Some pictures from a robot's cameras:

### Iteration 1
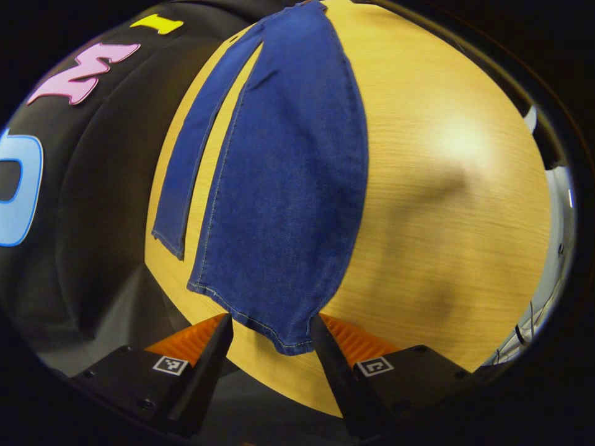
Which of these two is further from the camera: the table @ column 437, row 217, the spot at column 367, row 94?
It would be the spot at column 367, row 94.
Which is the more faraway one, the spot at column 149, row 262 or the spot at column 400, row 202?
Looks like the spot at column 149, row 262.
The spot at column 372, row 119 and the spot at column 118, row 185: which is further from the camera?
Probably the spot at column 118, row 185.

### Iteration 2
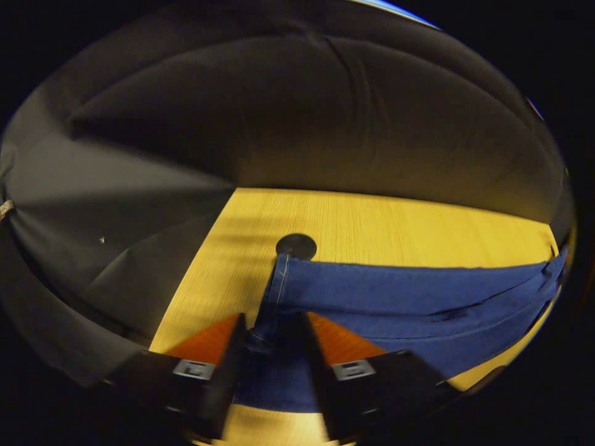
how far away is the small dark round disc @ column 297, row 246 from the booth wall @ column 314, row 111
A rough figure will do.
0.20 metres or so.

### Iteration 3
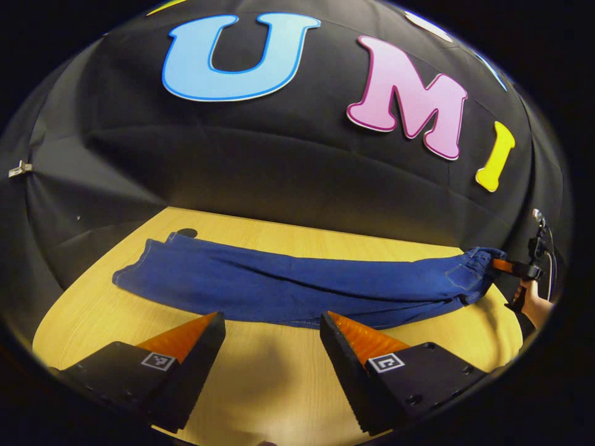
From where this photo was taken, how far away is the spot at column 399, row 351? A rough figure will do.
Maybe 0.07 metres.

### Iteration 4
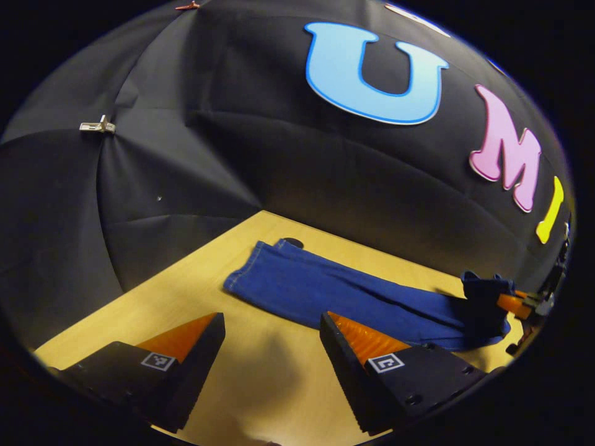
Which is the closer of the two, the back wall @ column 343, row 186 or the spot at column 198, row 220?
the back wall @ column 343, row 186

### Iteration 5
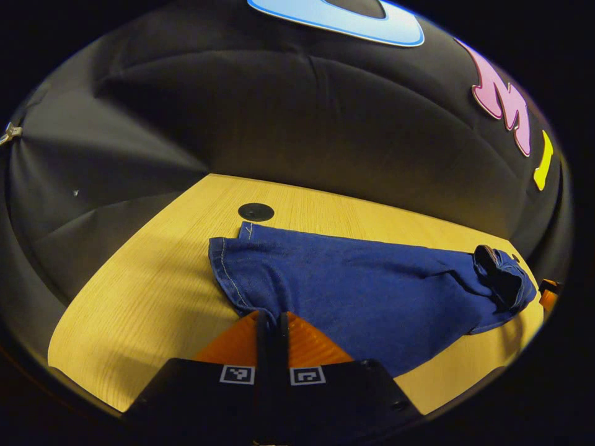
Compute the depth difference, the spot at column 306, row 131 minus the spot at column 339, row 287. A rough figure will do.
The spot at column 306, row 131 sits 0.07 metres further back.
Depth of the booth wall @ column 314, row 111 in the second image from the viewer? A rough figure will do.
Its depth is about 0.18 metres.
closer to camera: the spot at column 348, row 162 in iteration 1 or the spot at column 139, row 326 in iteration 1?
The spot at column 348, row 162 in iteration 1 is closest.

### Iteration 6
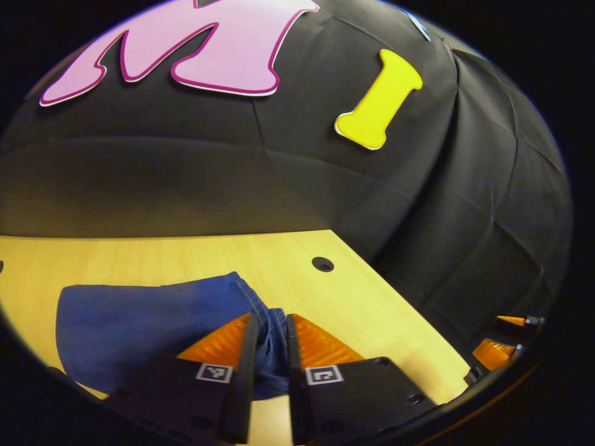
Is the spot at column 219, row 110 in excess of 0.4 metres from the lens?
no
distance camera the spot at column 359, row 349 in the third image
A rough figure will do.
I'd say 0.09 metres.
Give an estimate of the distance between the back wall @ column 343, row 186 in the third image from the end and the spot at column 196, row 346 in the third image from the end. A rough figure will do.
~0.44 metres
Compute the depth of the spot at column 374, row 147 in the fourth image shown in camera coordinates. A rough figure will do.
0.36 metres from the camera.
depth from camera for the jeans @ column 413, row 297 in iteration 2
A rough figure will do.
That's 0.21 metres.
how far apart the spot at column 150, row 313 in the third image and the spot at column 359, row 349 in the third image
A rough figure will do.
Roughly 0.29 metres.
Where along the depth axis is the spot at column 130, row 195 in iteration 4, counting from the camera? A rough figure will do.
0.41 metres from the camera.
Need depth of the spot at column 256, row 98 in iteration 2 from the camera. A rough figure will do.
Estimated at 0.17 metres.
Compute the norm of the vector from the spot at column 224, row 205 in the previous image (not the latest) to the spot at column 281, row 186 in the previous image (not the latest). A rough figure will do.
They're about 0.12 metres apart.
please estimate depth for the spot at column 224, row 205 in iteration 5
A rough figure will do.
It's roughly 0.27 metres from the lens.
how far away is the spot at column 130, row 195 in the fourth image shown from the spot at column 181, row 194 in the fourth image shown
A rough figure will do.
About 0.16 metres, straight-line.
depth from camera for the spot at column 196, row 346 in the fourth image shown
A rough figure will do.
Maybe 0.08 metres.
